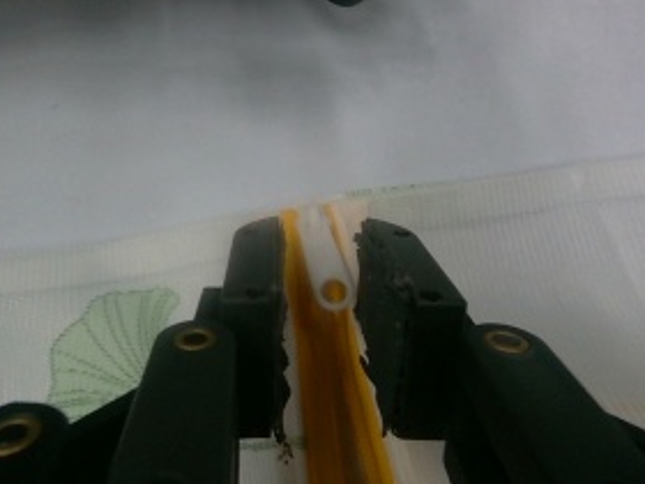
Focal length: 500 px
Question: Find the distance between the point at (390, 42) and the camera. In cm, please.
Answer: 16.0 cm

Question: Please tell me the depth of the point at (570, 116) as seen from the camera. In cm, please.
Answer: 14.9 cm

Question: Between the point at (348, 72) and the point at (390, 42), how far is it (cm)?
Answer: 1.8 cm

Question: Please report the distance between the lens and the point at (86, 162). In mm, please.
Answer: 138 mm

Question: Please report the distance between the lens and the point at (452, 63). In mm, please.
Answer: 157 mm

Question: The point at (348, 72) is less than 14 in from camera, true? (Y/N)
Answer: Y

